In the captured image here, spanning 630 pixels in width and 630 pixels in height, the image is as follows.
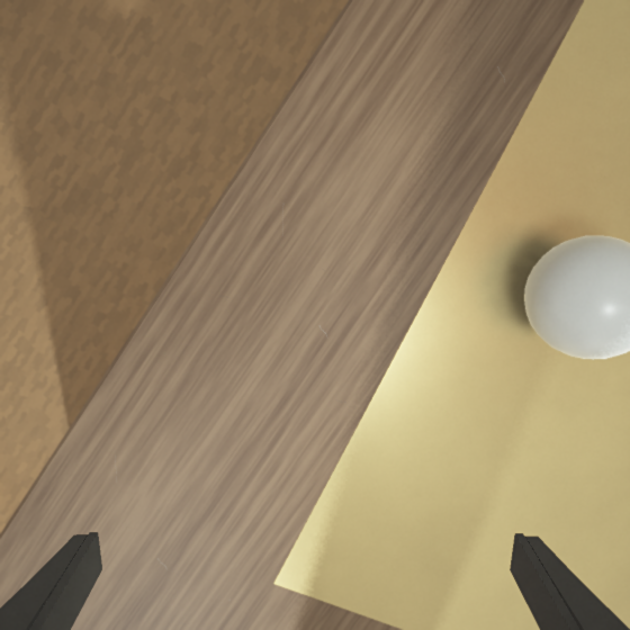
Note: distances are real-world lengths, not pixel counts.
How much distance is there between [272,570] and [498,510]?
0.152 m

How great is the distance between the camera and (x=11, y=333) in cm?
105.7

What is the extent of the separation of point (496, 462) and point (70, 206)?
38.74 inches

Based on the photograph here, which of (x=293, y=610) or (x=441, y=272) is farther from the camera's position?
(x=293, y=610)

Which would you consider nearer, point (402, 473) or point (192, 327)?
point (192, 327)

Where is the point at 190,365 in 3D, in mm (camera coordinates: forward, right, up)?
(288, -71, -29)

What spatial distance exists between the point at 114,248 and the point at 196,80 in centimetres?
37.9

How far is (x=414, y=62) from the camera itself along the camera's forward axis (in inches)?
10.71

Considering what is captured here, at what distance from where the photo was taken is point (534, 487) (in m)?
0.331

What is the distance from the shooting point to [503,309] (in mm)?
305

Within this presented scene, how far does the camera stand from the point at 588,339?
252 mm

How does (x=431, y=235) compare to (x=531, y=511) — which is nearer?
(x=431, y=235)

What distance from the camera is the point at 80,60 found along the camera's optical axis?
38.52 inches

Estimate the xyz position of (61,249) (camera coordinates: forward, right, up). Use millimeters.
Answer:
(1039, -522, 135)

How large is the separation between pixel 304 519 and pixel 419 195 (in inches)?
8.19

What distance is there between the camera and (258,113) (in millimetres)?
1037

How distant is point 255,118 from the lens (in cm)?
103.8
